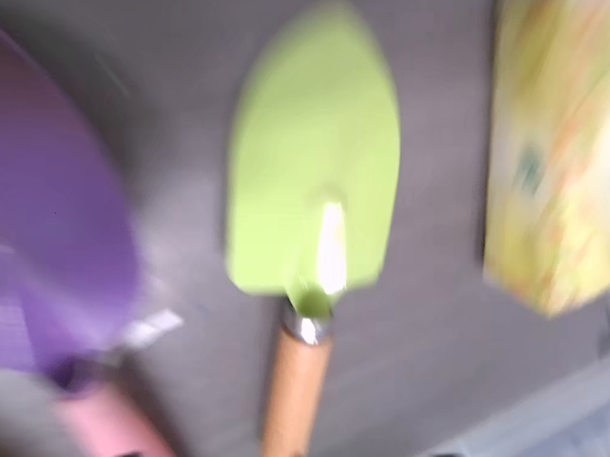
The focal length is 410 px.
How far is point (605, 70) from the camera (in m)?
0.144
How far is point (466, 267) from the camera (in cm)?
21.0
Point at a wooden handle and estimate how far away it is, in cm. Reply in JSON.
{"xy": [299, 369], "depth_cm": 17.8}
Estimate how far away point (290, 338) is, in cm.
17.5
